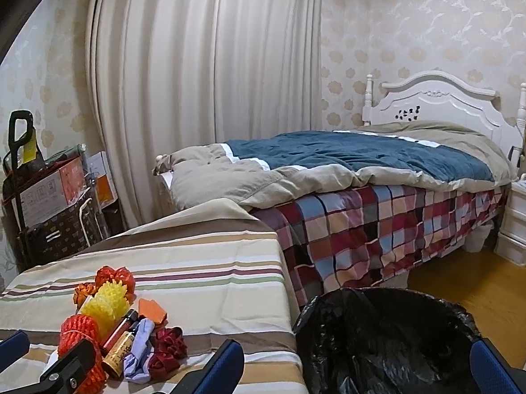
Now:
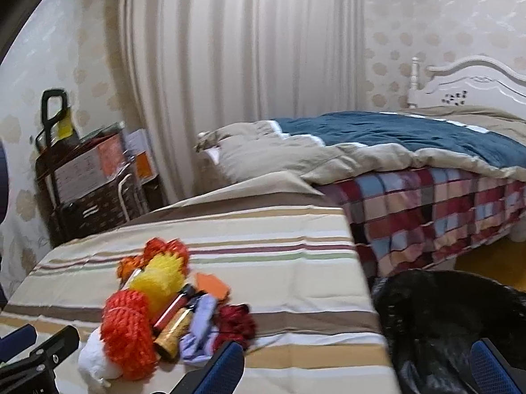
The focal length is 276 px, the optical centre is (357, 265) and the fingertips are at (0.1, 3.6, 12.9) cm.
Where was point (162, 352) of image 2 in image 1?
[109, 370]
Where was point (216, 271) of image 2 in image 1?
[156, 297]
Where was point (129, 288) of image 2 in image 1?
[81, 313]
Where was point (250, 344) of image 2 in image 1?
[181, 363]
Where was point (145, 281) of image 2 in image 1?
[94, 307]
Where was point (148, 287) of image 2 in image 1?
[96, 313]
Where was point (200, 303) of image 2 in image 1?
[140, 327]
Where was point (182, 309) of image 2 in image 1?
[126, 332]
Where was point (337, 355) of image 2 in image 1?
[254, 372]
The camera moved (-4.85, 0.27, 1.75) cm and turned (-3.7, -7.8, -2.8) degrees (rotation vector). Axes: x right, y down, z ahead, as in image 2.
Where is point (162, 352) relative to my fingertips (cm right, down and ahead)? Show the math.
Match in image 1: (109, 370)
Lens distortion: too large to triangulate
Depth by eye ≈ 19.4 cm
Right of the camera ≈ -17.7 cm
Down from the camera ≈ 7.9 cm
From the fingertips = (right, down, depth) - fingertips = (-17.7, 7.9, 19.4) - (0.1, 3.6, 12.9) = (-17.8, 4.3, 6.5) cm
Is that point where the fingertips would close? no
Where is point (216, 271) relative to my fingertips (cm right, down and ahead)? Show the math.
Match in image 1: (156, 297)
Lens distortion: too large to triangulate
Depth by eye ≈ 31.0 cm
Right of the camera ≈ -17.5 cm
Down from the camera ≈ 0.7 cm
From the fingertips = (right, down, depth) - fingertips = (-17.5, 0.7, 31.0) - (0.1, 3.6, 12.9) = (-17.6, -2.9, 18.1) cm
Is that point where the fingertips would close? no
